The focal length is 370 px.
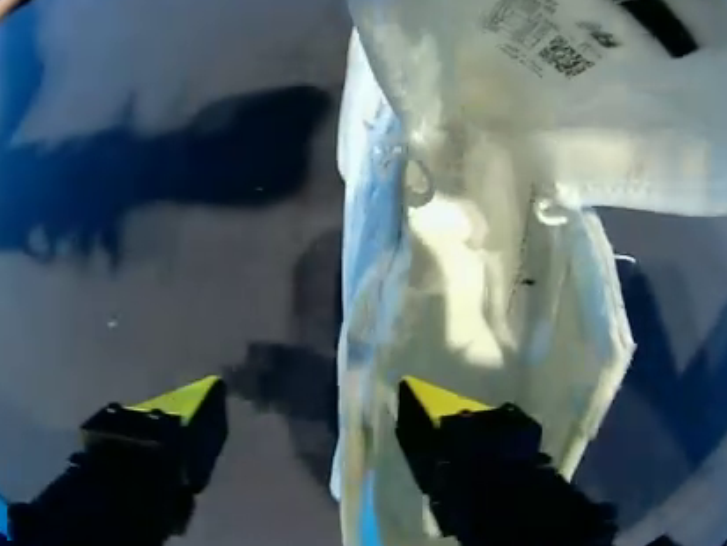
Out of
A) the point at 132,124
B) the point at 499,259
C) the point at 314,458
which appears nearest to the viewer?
the point at 499,259

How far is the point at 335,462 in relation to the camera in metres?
0.179

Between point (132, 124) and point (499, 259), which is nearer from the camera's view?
point (499, 259)

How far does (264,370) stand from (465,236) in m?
0.121

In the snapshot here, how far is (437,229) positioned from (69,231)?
0.246 metres

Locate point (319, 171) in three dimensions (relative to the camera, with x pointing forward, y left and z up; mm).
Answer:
(191, 23, 53)

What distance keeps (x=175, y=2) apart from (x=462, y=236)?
277mm

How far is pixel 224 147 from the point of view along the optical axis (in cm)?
19.7

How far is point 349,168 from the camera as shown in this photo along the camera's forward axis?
0.601ft

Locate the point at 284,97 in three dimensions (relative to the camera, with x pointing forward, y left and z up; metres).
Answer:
(0.195, 0.044, 0.101)

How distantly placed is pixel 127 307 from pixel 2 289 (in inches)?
6.63

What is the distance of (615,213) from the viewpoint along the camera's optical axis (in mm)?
175

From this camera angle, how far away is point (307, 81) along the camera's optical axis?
0.637ft

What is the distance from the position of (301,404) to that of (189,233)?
0.114m

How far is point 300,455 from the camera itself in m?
0.183

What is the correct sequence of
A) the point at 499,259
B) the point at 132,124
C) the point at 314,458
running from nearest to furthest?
the point at 499,259, the point at 314,458, the point at 132,124

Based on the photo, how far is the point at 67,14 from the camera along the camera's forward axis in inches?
8.86

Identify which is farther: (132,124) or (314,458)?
(132,124)

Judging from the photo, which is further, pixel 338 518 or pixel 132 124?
pixel 132 124

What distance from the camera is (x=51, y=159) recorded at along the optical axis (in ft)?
0.695

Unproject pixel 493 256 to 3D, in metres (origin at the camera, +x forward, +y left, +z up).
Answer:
(0.163, -0.060, 0.007)

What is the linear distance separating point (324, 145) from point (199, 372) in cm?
14.5

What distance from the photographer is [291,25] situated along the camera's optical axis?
0.648 ft
